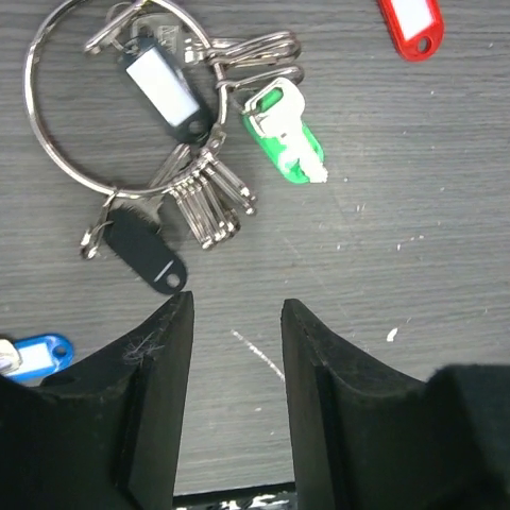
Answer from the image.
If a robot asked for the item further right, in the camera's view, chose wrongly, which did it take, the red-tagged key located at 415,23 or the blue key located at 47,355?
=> the blue key
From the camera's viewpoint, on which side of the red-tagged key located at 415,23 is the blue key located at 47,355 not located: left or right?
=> right
